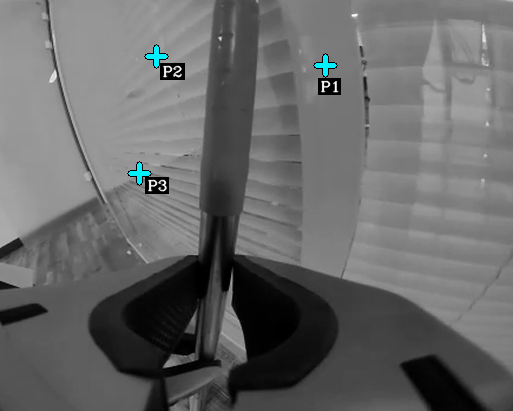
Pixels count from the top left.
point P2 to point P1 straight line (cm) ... 19.5
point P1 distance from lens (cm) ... 7.6
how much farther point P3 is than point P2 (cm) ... 19.3
